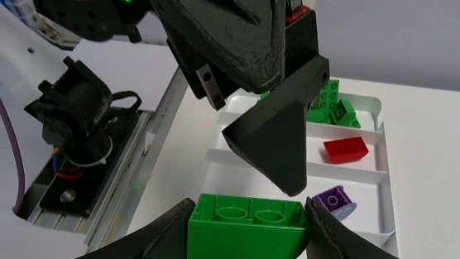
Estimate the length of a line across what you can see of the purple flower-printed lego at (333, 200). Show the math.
True size ≈ 4.4 cm
Edge pixels: (326, 190), (346, 216)
Apparent size = √((346 - 326)² + (216 - 190)²) = 33 px
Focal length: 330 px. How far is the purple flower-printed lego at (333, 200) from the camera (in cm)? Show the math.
Depth = focal length · true size / apparent size = 330 · 4.4 / 33 = 44.0 cm
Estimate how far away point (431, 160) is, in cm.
52.1
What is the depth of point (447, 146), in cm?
54.0
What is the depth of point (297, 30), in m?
0.224
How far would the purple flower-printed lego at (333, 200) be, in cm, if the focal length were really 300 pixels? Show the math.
Depth = focal length · true size / apparent size = 300 · 4.4 / 33 = 40.0 cm
